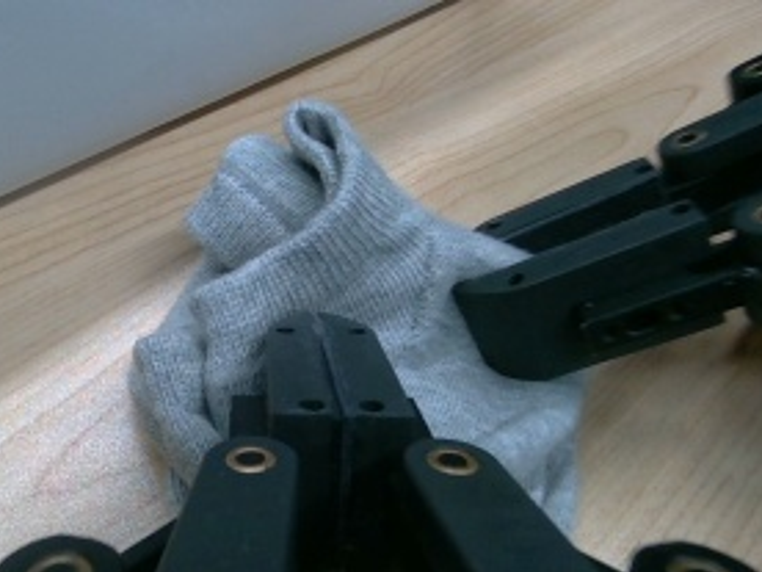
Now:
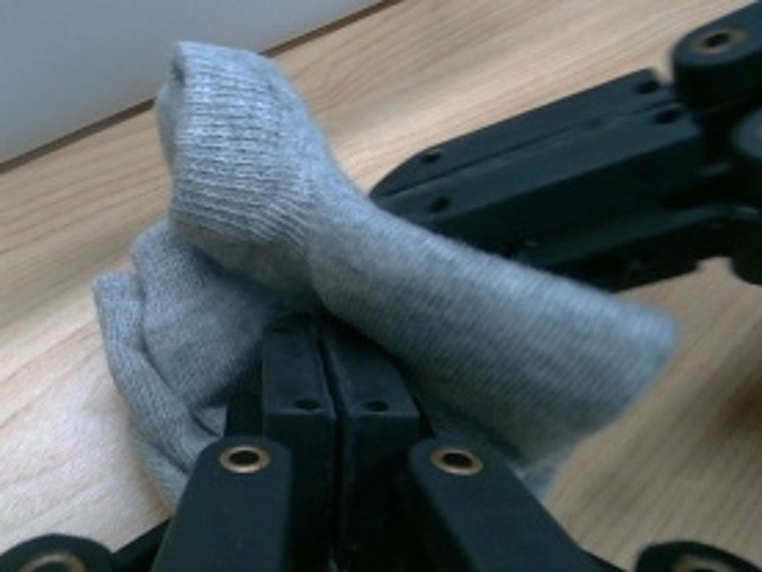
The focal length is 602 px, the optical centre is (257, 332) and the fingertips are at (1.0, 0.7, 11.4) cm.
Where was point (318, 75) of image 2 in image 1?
[374, 79]
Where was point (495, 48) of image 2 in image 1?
[543, 53]
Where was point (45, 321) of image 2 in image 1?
[131, 318]
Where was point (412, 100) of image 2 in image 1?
[467, 104]
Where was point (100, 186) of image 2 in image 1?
[174, 186]
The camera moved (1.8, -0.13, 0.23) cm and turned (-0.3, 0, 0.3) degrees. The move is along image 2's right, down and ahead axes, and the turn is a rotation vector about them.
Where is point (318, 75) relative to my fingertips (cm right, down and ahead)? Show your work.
Match in image 1: (374, 79)
Lens distortion: small
Corrected for the turn = (374, 79) rotated by (0.3, 0, -0.3) degrees = (373, 75)
Shift in x = 373 - 318 = 55 px
Pixels from centre = 373 - 257 = 116 px
Depth = (focal length * move right - pixels from centre * move ahead) / shift = (602 * 1.8 - 116 * 0.23) / 55 = (1083.6 - 26.68) / 55 = 1056.92 / 55 = 19.2 cm
Right of the camera = (x - centre x) * depth / focal length = (318 - 257) * 19.2 / 602 = 1.9 cm
Down from the camera = (y - centre y) * depth / focal length = (75 - 332) * 19.2 / 602 = -8.2 cm
Offset = (right, down, depth) - fingertips = (1.9, -8.2, 19.2) - (1.0, 0.7, 11.4) = (0.9, -8.9, 7.8) cm
Between the fingers? no
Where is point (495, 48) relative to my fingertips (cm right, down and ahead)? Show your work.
Match in image 1: (543, 53)
Lens distortion: small
Corrected for the turn = (543, 53) rotated by (0.3, 0, -0.3) degrees = (542, 48)
Shift in x = 542 - 495 = 47 px
Pixels from centre = 542 - 257 = 285 px
Depth = (focal length * move right - pixels from centre * move ahead) / shift = (602 * 1.8 - 285 * 0.23) / 47 = (1083.6 - 65.55) / 47 = 1018.05 / 47 = 21.7 cm
Right of the camera = (x - centre x) * depth / focal length = (495 - 257) * 21.7 / 602 = 8.6 cm
Down from the camera = (y - centre y) * depth / focal length = (48 - 332) * 21.7 / 602 = -10.2 cm
Offset = (right, down, depth) - fingertips = (8.6, -10.2, 21.7) - (1.0, 0.7, 11.4) = (7.6, -10.9, 10.3) cm
Between the fingers? no
